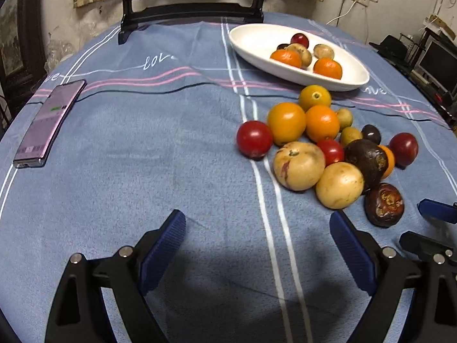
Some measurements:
- With scissors working up from the picture's bottom, which of the larger dark wrinkled fruit @ <383, 201> or the red tomato @ <254, 134> do they reach first?
= the larger dark wrinkled fruit
- In a top-bottom mirrored copy of this photo, which side shows the larger dark wrinkled fruit @ <383, 201>, left or right?
= right
- If the photo were flipped horizontally, which side would the larger dark wrinkled fruit @ <383, 201> be on, left or right?
= left
